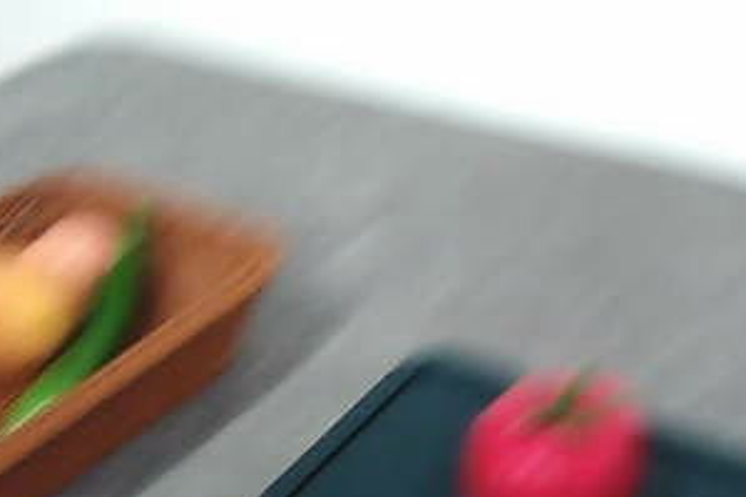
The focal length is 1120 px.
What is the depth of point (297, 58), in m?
0.922
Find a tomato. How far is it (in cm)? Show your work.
Pixel: (553, 455)
Edges: (458, 467), (642, 467)
Apparent size = 642 - 458 = 184 px
Physical size ≈ 8.0 cm
Depth = focal length * physical size / apparent size = 1120 * 8.0 / 184 = 48.7 cm
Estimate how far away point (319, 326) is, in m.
0.661
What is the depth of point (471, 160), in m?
0.819
